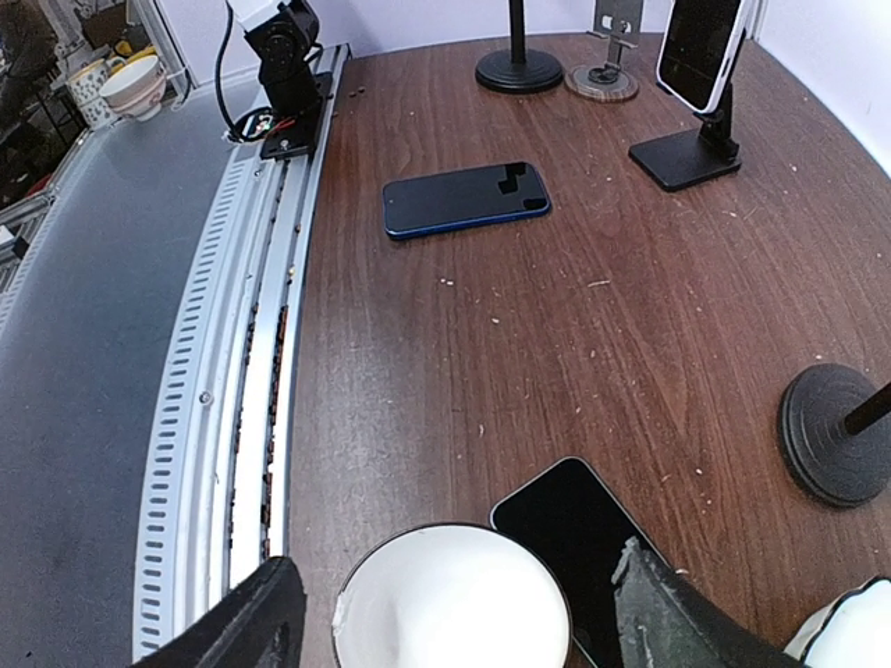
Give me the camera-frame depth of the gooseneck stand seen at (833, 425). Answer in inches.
Around 10.0 inches.
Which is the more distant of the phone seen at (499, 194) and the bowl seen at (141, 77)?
The bowl is further away.
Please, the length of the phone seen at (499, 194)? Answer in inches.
close to 5.8 inches
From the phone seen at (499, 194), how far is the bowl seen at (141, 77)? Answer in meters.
It comes to 0.626 meters.
